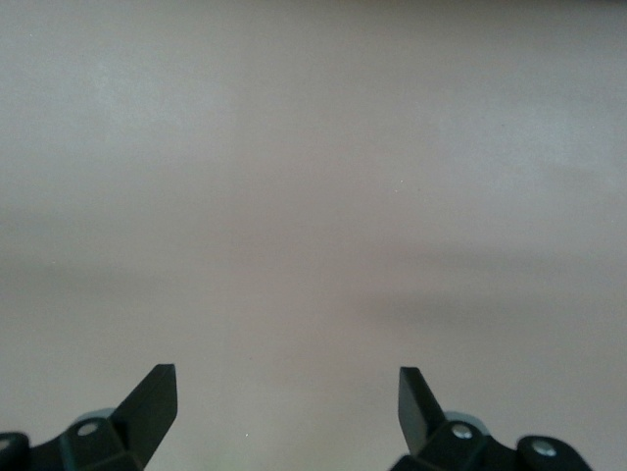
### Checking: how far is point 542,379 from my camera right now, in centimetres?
Looks like 61.8 centimetres.

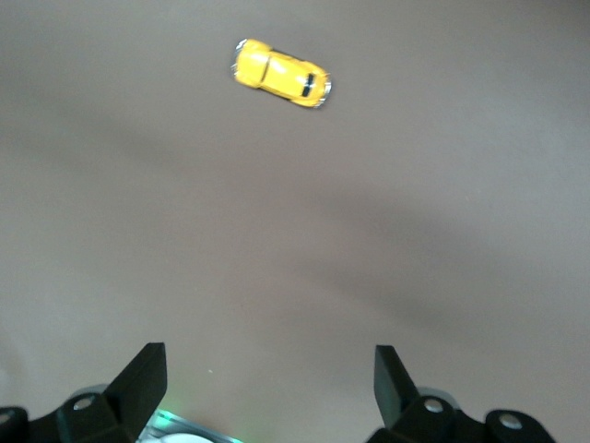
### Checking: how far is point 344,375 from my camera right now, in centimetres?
Looks like 56.2 centimetres.

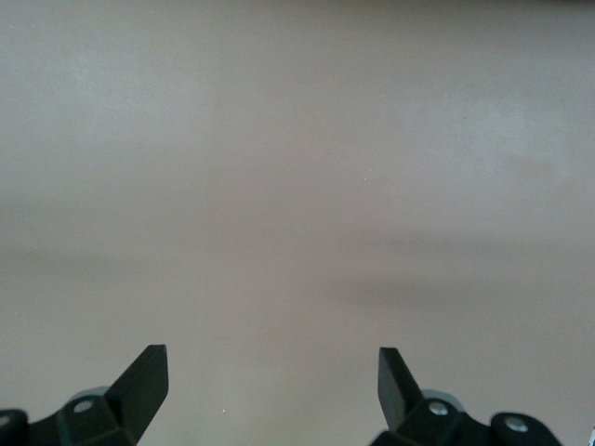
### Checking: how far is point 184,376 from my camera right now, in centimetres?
Looks like 61.3 centimetres.

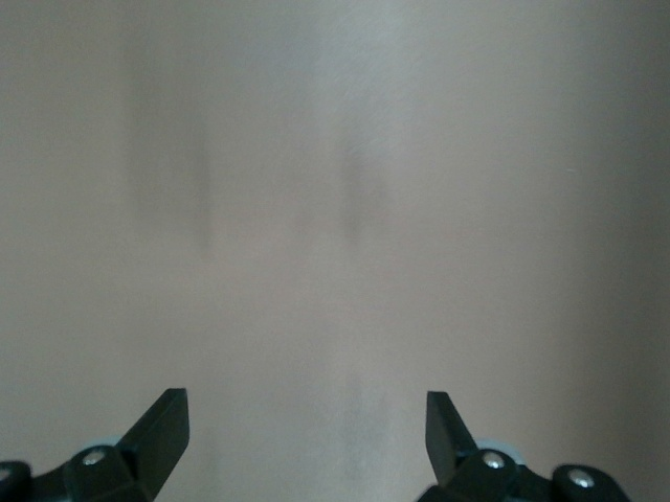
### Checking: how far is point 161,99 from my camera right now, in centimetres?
Looks like 24.6 centimetres.

